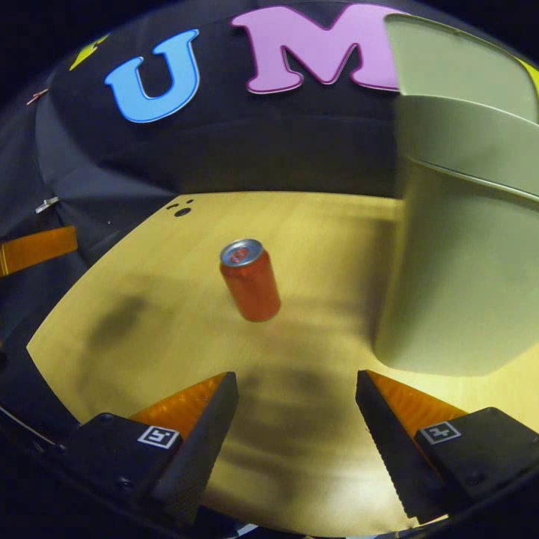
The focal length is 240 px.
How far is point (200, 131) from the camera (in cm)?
46.3
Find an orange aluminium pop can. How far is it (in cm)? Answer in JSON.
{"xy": [244, 264], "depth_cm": 26.0}
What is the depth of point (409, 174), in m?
0.114
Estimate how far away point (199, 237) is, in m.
0.526
